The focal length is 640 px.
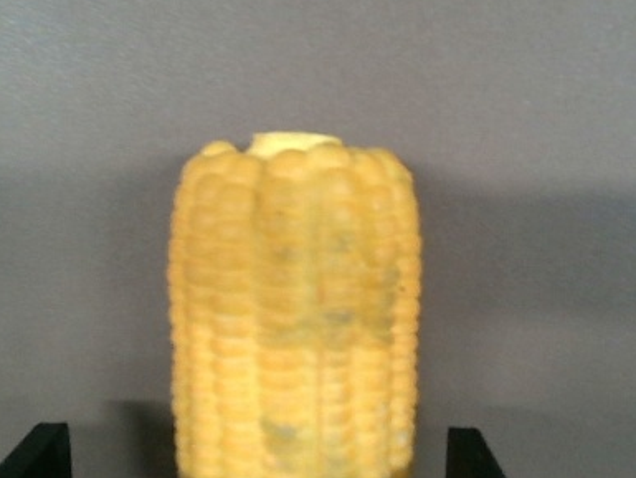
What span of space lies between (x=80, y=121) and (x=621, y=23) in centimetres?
13.0

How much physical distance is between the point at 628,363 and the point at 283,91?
10.8 centimetres

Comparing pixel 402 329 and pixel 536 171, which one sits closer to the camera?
pixel 402 329

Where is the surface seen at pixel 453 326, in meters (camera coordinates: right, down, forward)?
(0.033, 0.022, 0.160)

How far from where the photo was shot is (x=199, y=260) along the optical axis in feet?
0.38

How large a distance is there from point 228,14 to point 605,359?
125 mm

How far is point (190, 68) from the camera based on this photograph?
0.15 m

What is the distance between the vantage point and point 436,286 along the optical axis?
0.16 meters

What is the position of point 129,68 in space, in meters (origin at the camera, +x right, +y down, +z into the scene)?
(-0.045, -0.041, 0.150)

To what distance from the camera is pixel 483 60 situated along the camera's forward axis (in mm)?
149

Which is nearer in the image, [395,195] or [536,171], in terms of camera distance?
[395,195]

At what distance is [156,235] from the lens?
6.17 inches

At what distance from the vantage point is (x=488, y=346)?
0.16 metres

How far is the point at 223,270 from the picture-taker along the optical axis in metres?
0.12

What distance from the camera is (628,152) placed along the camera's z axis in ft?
0.50

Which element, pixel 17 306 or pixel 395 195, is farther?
pixel 17 306

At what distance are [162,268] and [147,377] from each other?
0.03m

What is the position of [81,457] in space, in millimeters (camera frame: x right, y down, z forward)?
(-62, 57, 167)

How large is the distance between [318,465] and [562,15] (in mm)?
113

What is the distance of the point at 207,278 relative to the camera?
0.382ft
